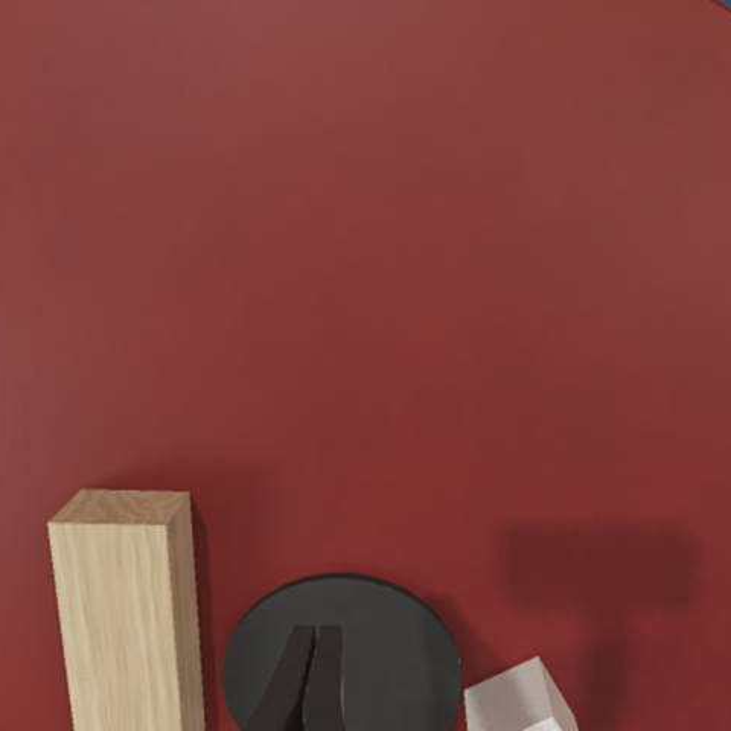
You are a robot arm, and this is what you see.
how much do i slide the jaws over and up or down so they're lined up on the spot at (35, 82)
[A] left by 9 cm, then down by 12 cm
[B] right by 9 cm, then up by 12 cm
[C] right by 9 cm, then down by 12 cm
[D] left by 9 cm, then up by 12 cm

D

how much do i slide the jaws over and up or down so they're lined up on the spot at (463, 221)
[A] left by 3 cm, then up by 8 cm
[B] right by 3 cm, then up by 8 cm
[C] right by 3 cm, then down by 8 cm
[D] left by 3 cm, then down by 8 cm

B

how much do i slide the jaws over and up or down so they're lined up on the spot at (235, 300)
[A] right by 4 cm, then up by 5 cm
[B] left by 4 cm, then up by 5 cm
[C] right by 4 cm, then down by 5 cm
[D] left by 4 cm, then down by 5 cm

B

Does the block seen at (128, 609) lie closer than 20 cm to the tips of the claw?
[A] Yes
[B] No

A

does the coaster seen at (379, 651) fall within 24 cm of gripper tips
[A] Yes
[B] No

A

